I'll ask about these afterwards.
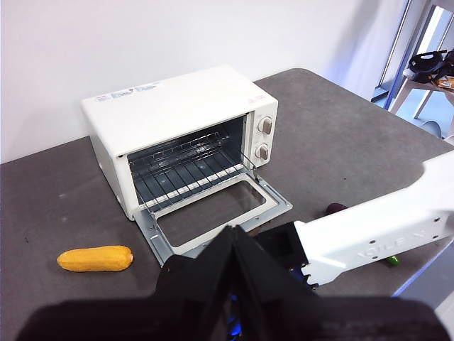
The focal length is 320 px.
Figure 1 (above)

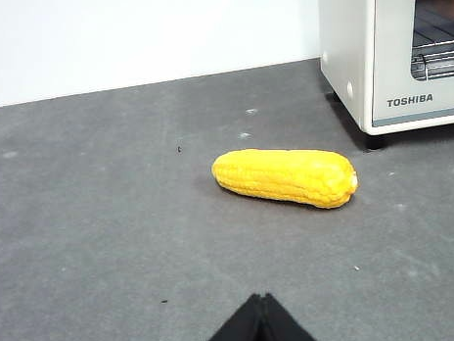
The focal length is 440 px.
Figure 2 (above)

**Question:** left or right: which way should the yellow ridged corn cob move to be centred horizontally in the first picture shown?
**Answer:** Right.

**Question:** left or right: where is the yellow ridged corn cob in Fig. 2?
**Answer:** Right.

